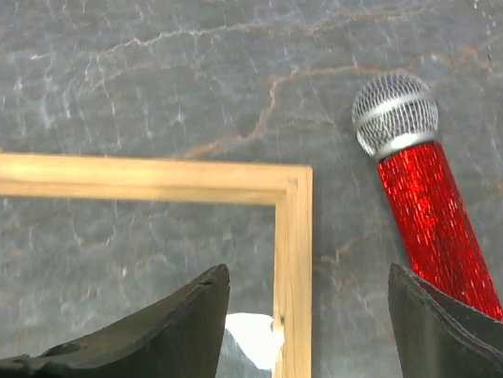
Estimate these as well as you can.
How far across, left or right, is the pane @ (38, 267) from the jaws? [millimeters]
155 mm to the left.
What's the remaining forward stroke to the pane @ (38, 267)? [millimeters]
46 mm.
